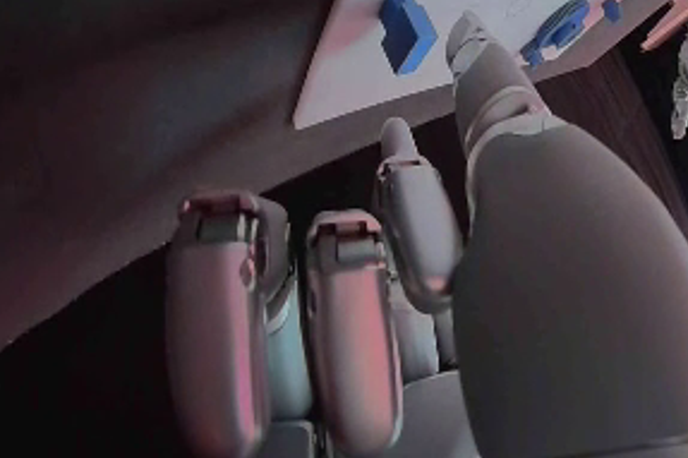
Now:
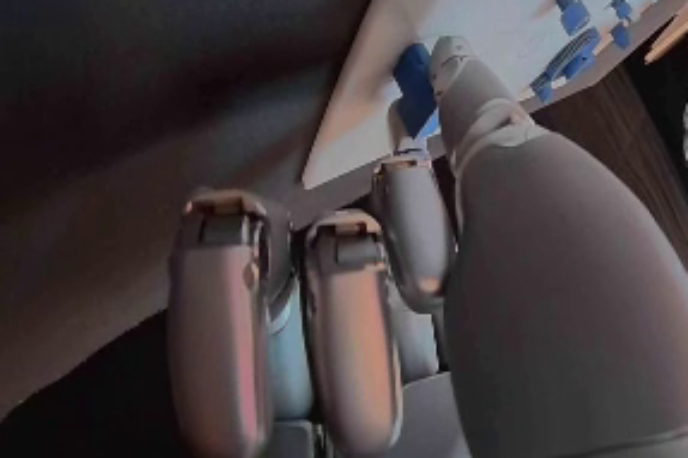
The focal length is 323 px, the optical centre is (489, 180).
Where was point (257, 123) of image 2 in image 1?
[251, 52]
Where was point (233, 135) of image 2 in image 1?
[228, 62]
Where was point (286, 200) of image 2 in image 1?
[276, 144]
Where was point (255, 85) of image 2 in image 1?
[250, 10]
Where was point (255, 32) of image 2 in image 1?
out of view
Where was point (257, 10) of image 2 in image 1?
out of view
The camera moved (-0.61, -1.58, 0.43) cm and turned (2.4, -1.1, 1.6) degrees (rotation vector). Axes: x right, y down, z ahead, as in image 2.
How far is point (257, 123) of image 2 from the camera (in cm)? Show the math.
Match in image 1: (251, 52)
Lens distortion: too large to triangulate
Depth by eye ≈ 9.8 cm
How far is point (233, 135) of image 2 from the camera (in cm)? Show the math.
Match in image 1: (228, 62)
Lens distortion: too large to triangulate
Depth by eye ≈ 9.2 cm
